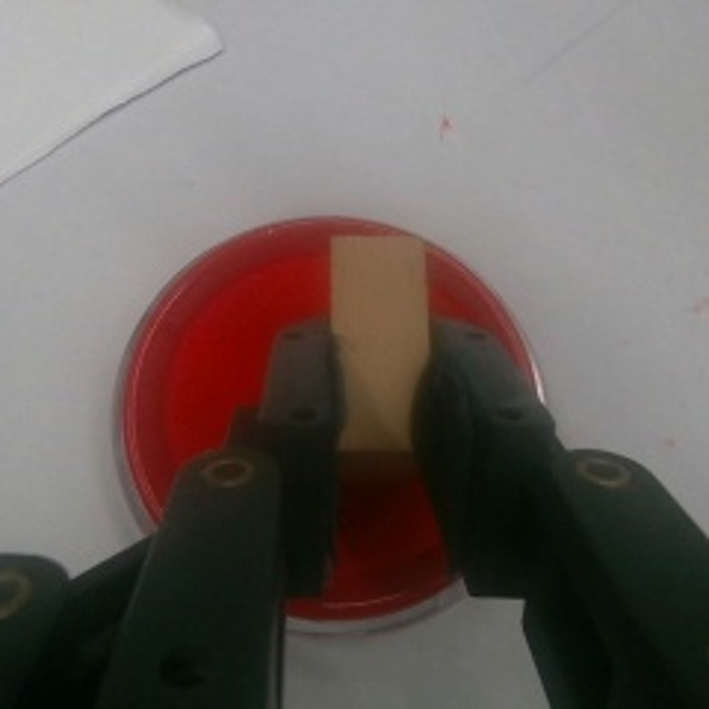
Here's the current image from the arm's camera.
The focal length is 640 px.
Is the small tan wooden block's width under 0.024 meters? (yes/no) Yes
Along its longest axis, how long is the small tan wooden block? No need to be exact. 0.03 meters
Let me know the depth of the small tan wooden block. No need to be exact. 0.10 meters
